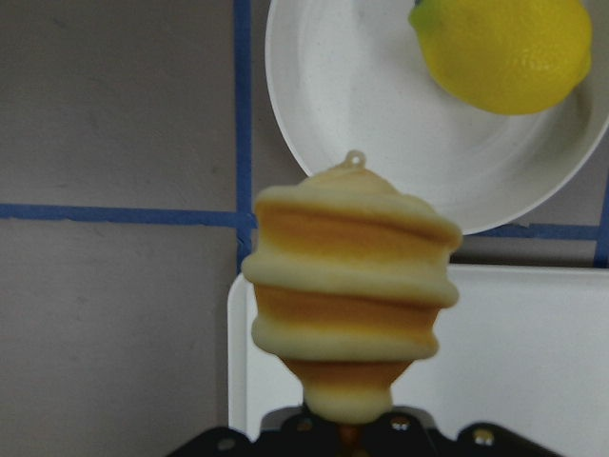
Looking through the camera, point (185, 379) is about 12.5 in away.
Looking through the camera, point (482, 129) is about 10.6 in away.
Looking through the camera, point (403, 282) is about 4.3 in away.
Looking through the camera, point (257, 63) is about 10.4 in away.
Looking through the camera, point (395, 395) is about 12.5 in away.
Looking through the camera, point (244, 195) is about 11.2 in away.
